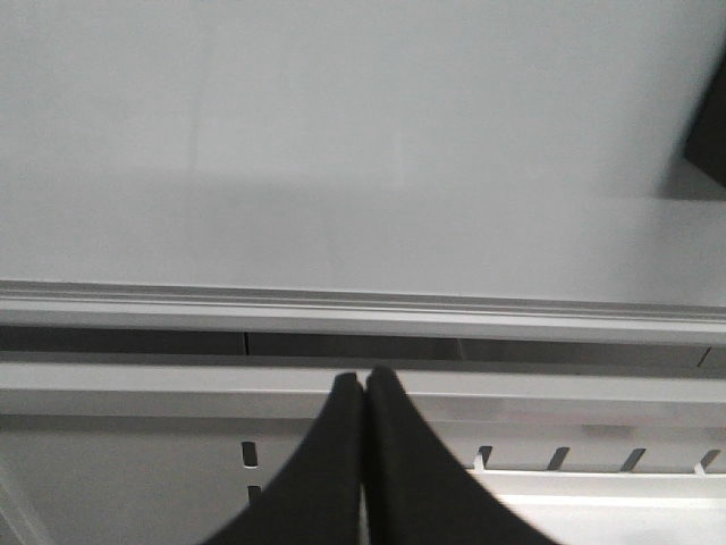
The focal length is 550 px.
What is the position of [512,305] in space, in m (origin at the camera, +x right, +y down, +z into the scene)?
(0.063, 0.020, 0.242)

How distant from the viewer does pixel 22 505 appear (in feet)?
1.053

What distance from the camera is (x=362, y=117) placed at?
199mm

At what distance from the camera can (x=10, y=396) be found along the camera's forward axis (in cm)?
26.6

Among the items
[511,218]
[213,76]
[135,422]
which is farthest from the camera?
[135,422]

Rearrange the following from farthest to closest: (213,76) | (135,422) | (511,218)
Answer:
(135,422), (511,218), (213,76)

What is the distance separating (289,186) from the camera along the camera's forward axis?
0.688 ft

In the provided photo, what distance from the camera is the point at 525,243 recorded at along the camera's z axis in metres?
0.240

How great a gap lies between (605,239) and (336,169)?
0.123 meters

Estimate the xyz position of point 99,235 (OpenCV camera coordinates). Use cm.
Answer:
(-10.4, -1.0, 21.6)

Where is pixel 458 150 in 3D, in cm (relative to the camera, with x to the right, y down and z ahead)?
(3.5, -4.2, 21.1)

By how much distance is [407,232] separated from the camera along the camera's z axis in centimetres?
22.7

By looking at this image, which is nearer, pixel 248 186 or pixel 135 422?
pixel 248 186

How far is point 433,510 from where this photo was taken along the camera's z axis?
0.221 feet

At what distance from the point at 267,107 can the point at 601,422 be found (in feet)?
0.689

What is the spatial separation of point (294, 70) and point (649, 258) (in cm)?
17.7

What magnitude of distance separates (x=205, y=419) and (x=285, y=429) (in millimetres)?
41

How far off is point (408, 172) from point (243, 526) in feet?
0.545

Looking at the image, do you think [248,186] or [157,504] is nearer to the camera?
[248,186]

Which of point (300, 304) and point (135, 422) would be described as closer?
point (300, 304)

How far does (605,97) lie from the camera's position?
0.661 feet

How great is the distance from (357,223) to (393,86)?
55mm

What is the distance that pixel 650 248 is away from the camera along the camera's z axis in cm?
24.9
